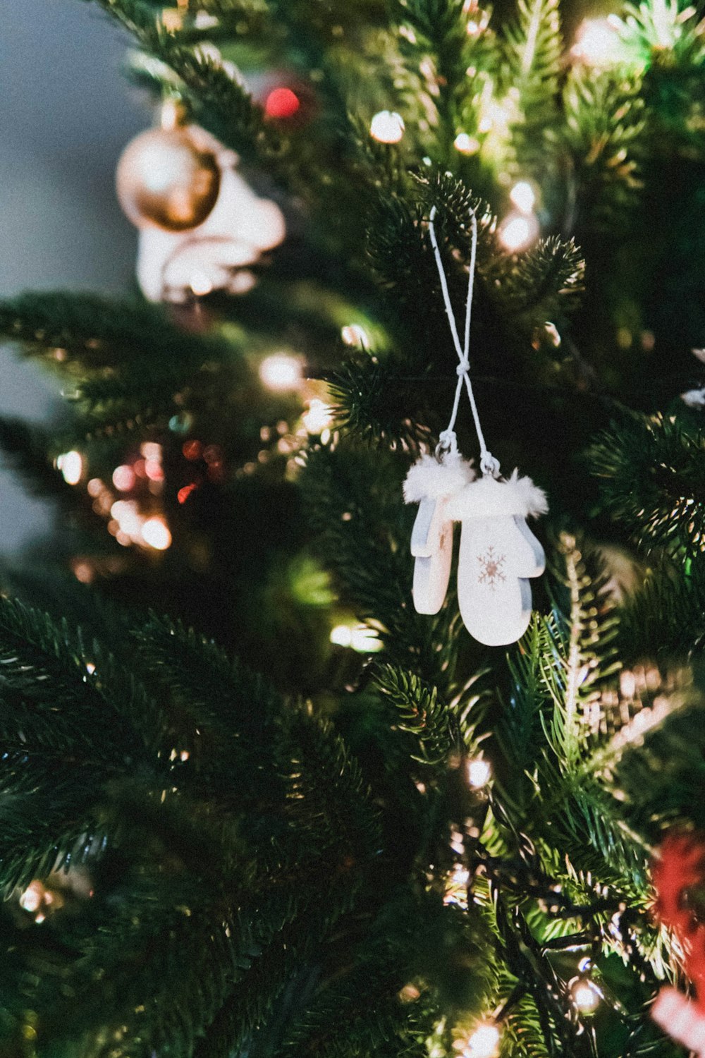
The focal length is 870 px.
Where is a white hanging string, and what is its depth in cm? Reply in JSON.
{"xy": [462, 353], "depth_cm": 31.6}
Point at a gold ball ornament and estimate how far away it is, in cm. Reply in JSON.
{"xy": [167, 180], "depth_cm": 47.5}
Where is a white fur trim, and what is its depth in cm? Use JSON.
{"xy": [498, 499], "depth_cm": 28.9}
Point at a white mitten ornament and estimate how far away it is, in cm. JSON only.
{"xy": [497, 556], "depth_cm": 29.1}
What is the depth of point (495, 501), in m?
0.289
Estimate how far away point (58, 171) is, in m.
0.656
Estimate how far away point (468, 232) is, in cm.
28.9
